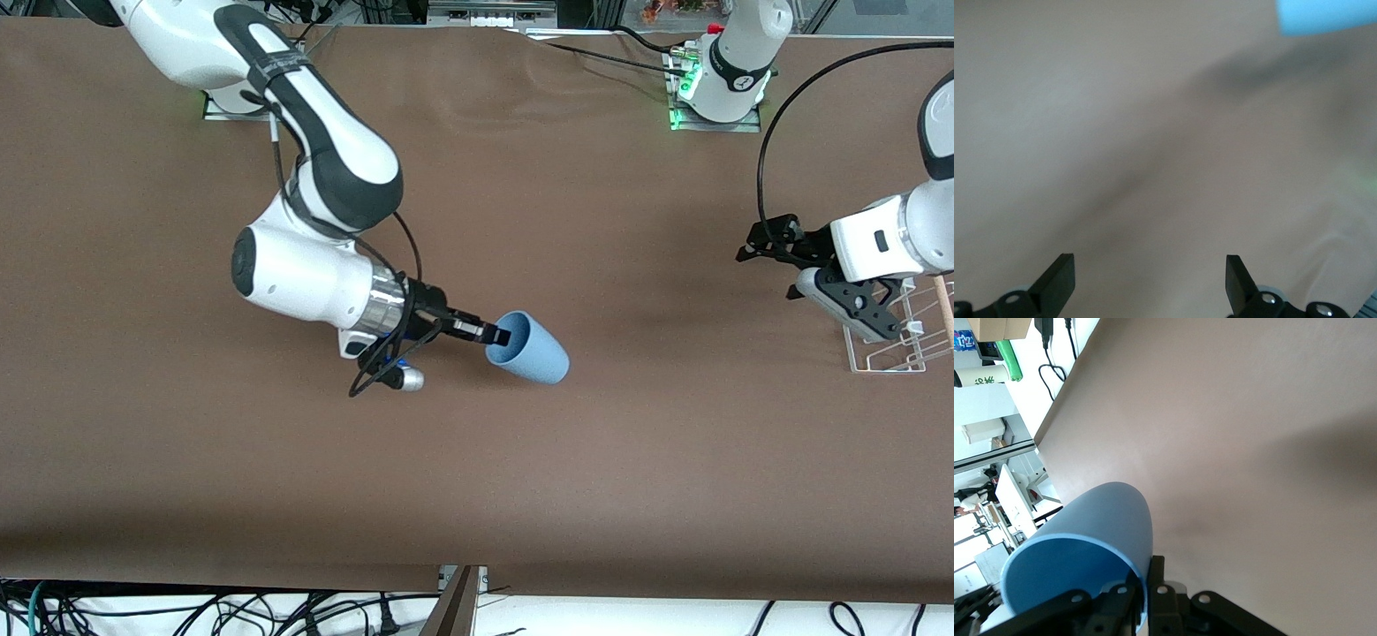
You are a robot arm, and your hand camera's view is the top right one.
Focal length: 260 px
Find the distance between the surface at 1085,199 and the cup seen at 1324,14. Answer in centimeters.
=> roughly 42.9 centimeters
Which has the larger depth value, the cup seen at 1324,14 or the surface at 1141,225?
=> the surface at 1141,225
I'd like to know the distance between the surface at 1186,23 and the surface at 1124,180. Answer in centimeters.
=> roughly 32.0 centimeters
